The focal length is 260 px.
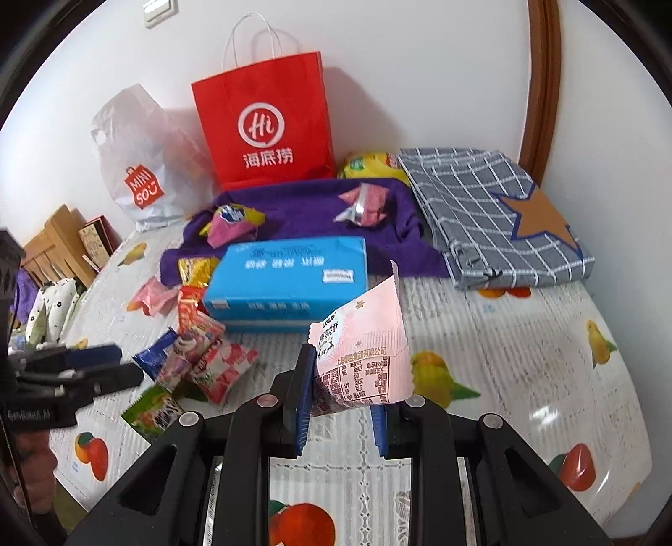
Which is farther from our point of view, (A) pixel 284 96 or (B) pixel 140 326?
(A) pixel 284 96

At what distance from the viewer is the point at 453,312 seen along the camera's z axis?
0.255 meters

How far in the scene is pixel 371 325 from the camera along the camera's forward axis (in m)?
0.086

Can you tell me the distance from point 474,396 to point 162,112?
653 mm

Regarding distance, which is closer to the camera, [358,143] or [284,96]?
[284,96]

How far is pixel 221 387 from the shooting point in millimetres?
197

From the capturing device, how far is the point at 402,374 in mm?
70

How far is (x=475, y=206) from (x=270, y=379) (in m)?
0.376

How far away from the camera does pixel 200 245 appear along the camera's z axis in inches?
13.79

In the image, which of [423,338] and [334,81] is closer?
[423,338]

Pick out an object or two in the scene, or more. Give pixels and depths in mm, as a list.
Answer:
- purple cloth (303, 209): 423 mm
- blue tissue box (285, 286): 221 mm
- white Miniso bag (138, 168): 345 mm
- pale pink snack packet (363, 360): 78 mm
- red paper bag (265, 122): 358 mm
- folded grey checked cloth (495, 209): 354 mm

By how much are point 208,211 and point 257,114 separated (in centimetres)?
18.7

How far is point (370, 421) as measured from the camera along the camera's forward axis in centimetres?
18.4

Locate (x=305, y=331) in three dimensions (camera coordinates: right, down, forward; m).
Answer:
(-0.036, 0.044, 0.249)

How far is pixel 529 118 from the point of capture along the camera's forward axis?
0.376m

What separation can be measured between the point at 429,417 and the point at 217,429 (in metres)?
0.066

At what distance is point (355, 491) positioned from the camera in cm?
14.5

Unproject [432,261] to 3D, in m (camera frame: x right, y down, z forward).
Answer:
(0.107, -0.029, 0.291)
